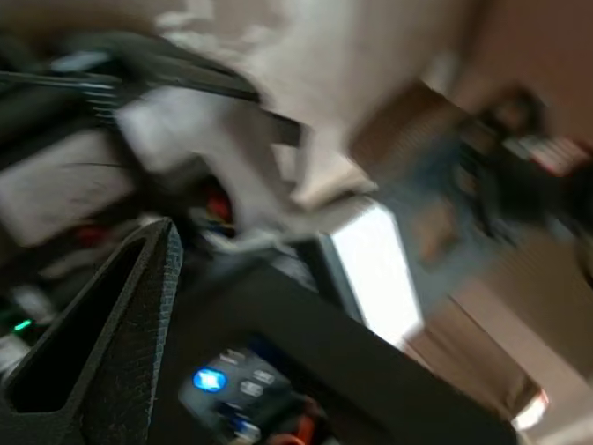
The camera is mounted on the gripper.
Q: Which has the larger depth value, the point at (121, 143) or the point at (292, 282)?
A: point at (121, 143)
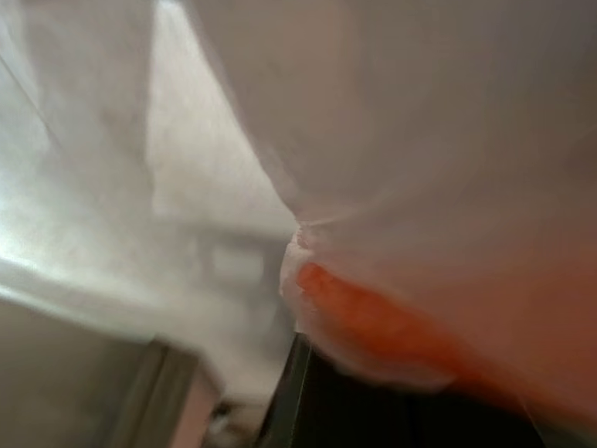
Q: Which has the larger depth value, the point at (70, 345) or the point at (242, 402)?
A: point at (242, 402)
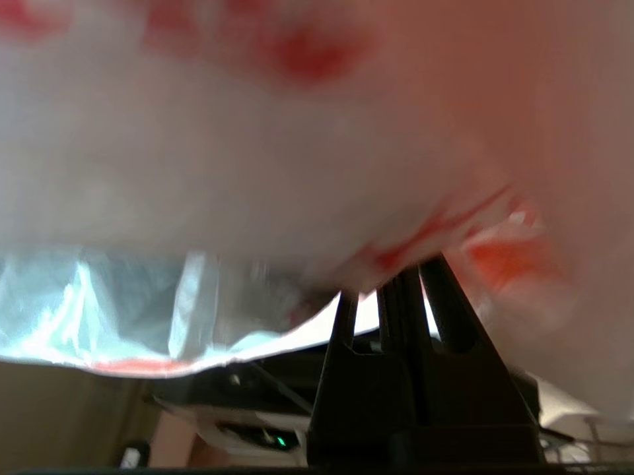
Q: Which has the larger depth value, the point at (34, 415) or the point at (211, 384)?
A: point at (34, 415)
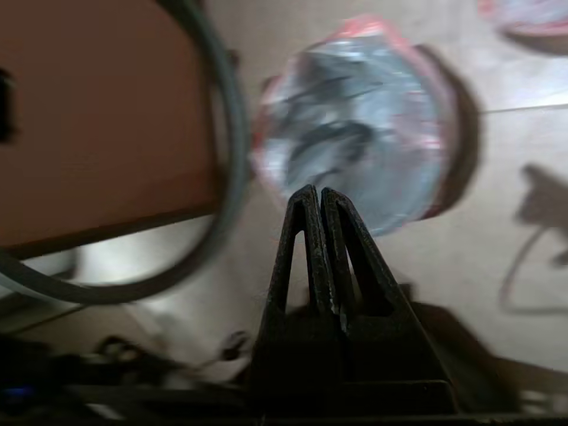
Q: Which has the larger depth value, the point at (496, 373) or the point at (206, 336)?
A: point at (206, 336)
